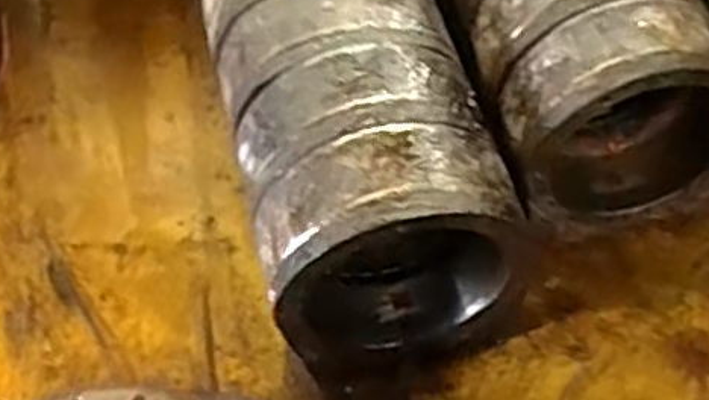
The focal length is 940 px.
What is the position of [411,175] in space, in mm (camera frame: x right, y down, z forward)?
(44, -19, 721)

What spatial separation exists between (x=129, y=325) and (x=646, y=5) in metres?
0.562

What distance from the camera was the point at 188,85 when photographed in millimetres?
1087

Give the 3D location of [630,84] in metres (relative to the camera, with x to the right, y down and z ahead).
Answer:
(0.226, -0.095, 0.754)

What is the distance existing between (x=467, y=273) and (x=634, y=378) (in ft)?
0.602

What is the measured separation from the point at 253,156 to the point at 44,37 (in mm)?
440

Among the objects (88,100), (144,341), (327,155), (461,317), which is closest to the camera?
(327,155)

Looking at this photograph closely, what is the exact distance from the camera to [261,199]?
30.98 inches

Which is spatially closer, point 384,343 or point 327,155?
point 327,155

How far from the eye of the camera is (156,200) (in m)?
1.004

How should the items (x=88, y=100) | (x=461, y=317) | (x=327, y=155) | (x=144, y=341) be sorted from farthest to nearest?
(x=88, y=100), (x=144, y=341), (x=461, y=317), (x=327, y=155)

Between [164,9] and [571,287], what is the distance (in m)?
0.640

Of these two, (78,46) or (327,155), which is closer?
(327,155)

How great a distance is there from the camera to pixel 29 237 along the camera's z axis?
99.0 centimetres

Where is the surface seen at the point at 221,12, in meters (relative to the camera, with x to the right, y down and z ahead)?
(-0.122, -0.173, 0.893)

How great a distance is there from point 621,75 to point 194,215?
46.3 cm

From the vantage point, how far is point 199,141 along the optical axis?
3.418 feet

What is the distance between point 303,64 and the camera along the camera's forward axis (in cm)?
80.0

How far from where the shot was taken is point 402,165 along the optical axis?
724mm

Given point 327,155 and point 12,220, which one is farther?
point 12,220

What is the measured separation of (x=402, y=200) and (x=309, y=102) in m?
0.127

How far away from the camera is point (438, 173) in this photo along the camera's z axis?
723 mm

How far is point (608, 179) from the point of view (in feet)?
3.060
